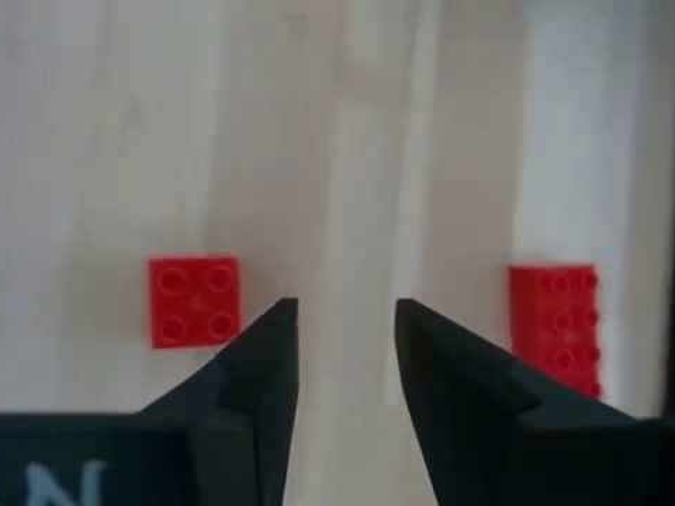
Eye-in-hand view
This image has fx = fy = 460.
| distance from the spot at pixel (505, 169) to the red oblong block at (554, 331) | 8 centimeters |
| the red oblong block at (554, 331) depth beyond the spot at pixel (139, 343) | 4 centimeters |
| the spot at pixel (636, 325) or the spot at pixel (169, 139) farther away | the spot at pixel (636, 325) |
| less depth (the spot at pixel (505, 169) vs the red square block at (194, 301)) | the red square block at (194, 301) |
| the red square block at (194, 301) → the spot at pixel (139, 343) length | 3 centimeters |
